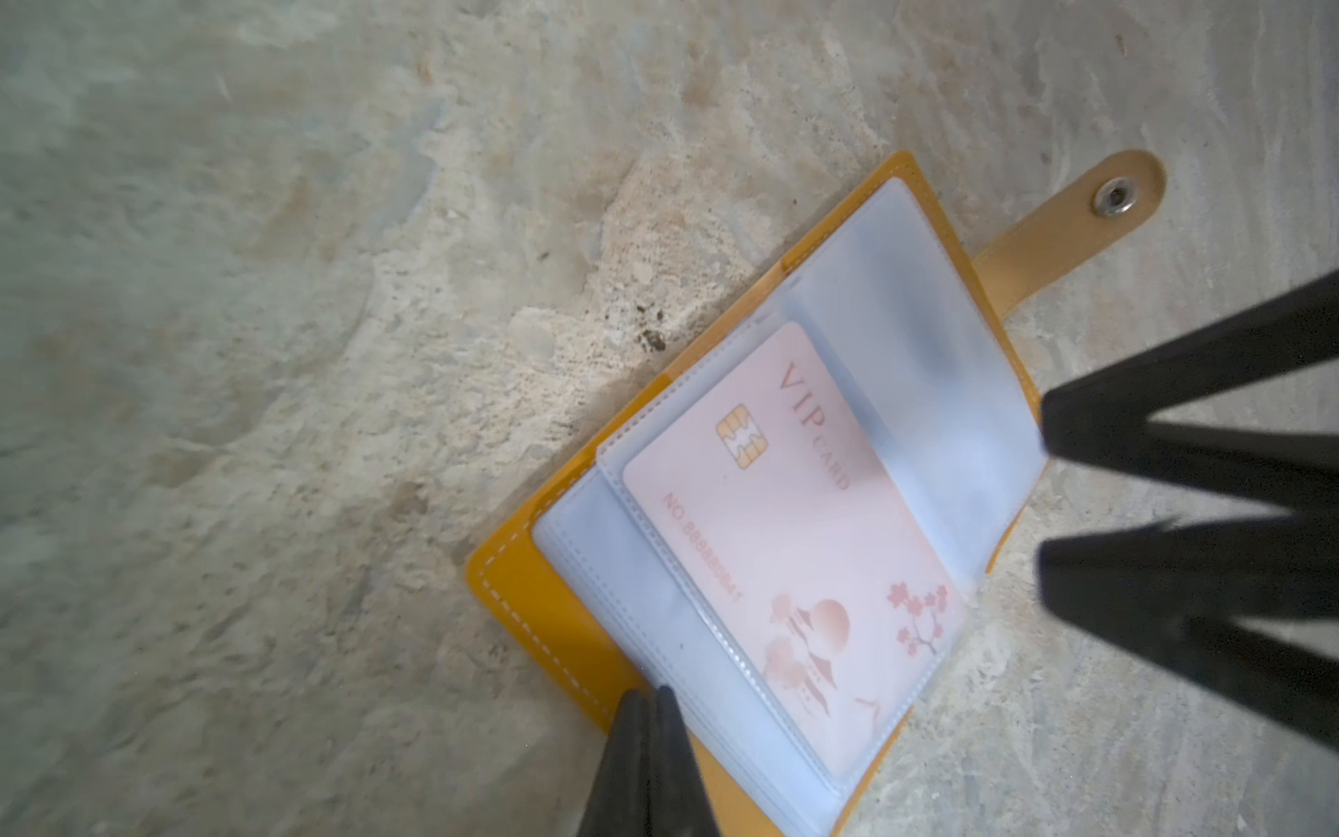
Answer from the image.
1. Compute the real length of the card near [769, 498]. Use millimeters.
Looks like 92 mm.
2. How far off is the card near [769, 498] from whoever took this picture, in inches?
Approximately 4.2 in.
